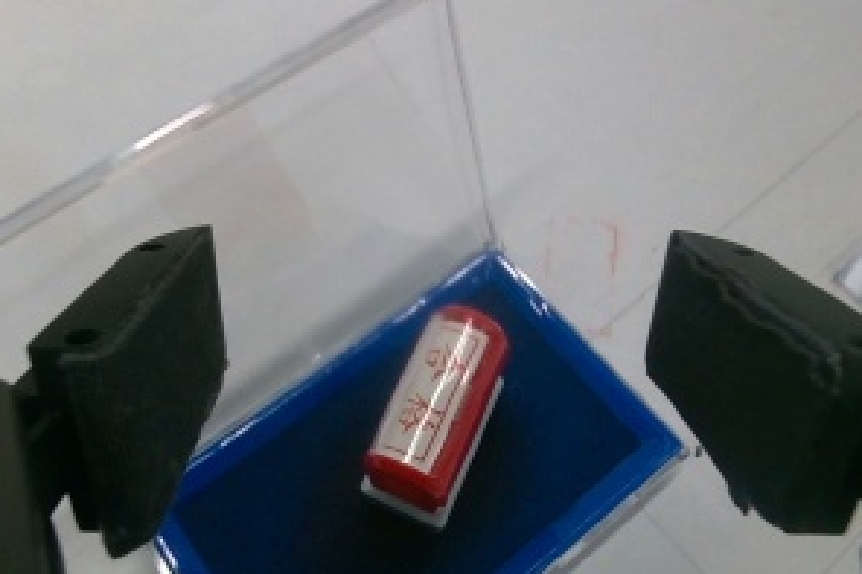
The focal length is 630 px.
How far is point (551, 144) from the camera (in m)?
0.237
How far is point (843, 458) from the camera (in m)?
0.076
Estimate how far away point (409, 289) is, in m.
0.215
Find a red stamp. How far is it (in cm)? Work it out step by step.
Location: (438, 412)
Edges: (397, 509), (480, 310)
Size in pixels = √((480 − 397)² + (509 − 310)²) = 216 px
Real size ≈ 5.5 cm
Depth = focal length × real size ÷ size in pixels = 630 × 5.5 ÷ 216 = 16.0 cm
